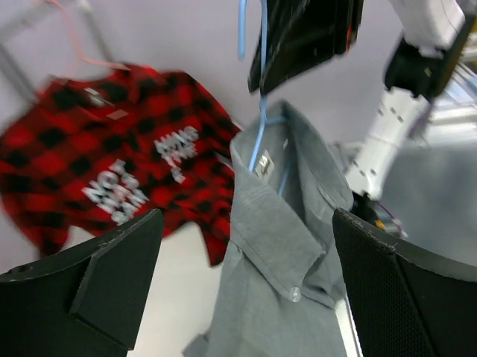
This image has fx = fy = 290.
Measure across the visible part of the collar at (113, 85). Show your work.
Real size: about 21.7 cm
Endpoints: (40, 94), (164, 79)
Size in the image = sqrt((164 - 40)^2 + (94 - 79)^2) = 125 px
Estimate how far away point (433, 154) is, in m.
0.778
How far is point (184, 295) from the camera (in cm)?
61.9
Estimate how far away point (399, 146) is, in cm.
51.3
